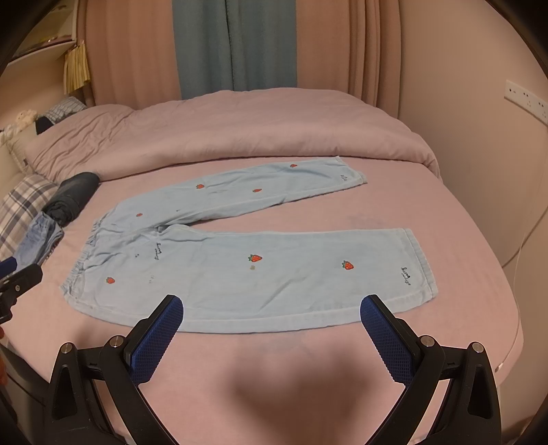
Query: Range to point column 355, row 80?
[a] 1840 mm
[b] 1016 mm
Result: [b] 1016 mm
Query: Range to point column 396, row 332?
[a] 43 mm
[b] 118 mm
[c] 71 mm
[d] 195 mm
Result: [c] 71 mm
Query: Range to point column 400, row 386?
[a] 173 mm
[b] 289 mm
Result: [a] 173 mm
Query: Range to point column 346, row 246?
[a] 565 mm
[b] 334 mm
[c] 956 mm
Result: [b] 334 mm
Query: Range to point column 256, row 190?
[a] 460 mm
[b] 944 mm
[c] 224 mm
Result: [a] 460 mm
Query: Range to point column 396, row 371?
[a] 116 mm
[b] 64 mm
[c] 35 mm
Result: [b] 64 mm
